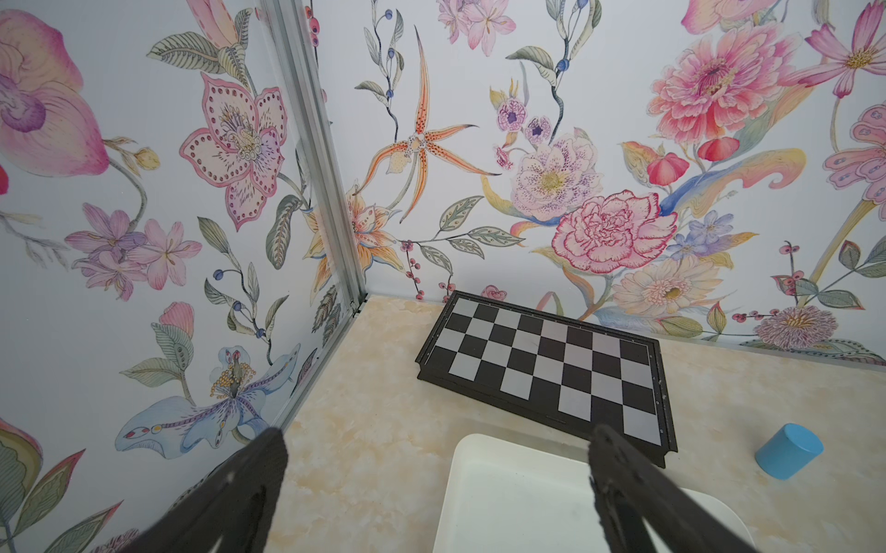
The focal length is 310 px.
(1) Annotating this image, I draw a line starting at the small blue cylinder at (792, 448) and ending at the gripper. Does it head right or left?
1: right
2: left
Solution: 2
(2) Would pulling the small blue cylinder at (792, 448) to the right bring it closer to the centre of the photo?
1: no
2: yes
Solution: 1
